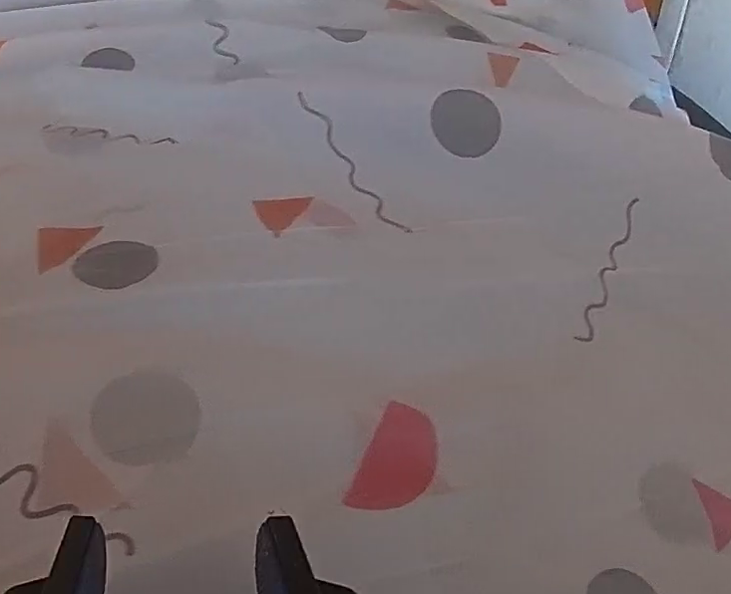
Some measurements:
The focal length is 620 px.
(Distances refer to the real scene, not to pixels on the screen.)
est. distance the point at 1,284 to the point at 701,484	253 mm
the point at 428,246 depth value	238 mm
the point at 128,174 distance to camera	246 mm
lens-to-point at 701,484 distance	181 mm
